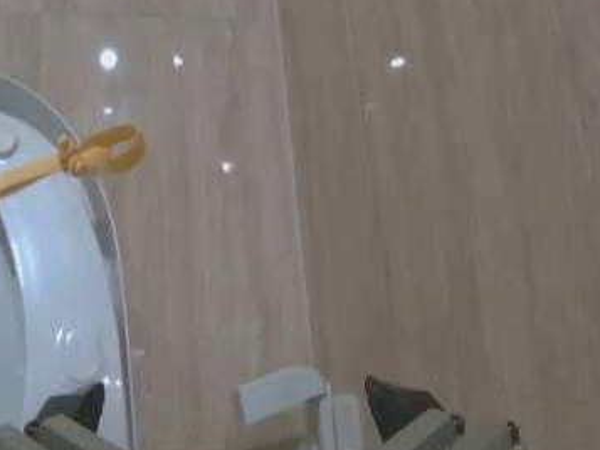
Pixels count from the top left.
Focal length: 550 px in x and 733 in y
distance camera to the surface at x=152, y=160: 74 cm
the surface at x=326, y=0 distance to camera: 66 cm
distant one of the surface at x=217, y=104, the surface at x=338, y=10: the surface at x=217, y=104
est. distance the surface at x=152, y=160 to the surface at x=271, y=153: 18 cm
